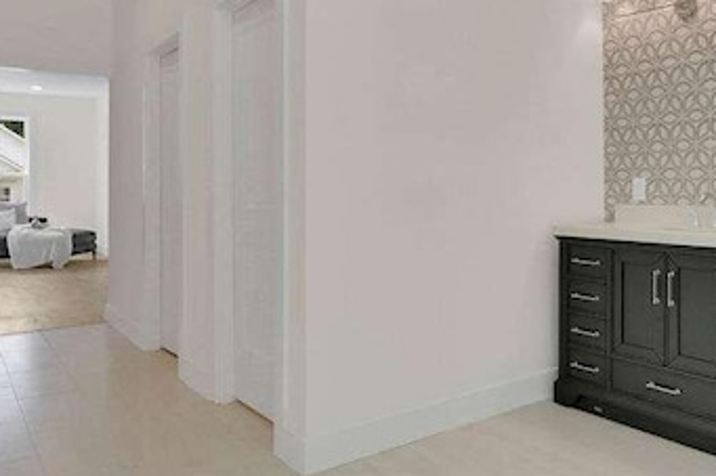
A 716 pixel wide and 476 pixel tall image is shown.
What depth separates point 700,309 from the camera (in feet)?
9.09

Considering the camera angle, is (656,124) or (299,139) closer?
(299,139)

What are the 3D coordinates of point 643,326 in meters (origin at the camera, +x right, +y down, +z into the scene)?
(1.33, 0.41, 3.02)

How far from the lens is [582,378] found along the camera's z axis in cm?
336

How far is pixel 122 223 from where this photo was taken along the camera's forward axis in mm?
5351

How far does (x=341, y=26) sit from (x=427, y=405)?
1701 mm

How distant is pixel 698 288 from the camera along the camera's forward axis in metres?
2.77

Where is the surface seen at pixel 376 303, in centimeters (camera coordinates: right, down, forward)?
(9, 27, 291)

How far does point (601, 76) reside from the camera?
371 centimetres

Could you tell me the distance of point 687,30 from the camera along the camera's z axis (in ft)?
10.7

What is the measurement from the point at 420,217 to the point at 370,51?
2.49 ft

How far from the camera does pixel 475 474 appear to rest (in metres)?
2.67

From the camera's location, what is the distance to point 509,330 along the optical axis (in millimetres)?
3386

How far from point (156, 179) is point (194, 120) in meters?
0.87

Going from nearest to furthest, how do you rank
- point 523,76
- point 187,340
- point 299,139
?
point 299,139, point 523,76, point 187,340

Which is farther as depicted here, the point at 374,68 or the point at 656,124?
the point at 656,124

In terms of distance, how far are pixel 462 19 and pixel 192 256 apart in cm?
204

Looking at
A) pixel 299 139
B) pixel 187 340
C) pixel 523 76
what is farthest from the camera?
pixel 187 340

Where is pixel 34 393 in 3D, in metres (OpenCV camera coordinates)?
(-1.72, 0.82, 3.97)

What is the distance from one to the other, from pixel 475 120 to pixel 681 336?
1362mm

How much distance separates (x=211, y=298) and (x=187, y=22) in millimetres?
1580

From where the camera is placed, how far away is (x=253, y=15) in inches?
134

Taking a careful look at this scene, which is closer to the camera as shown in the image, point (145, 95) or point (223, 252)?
point (223, 252)
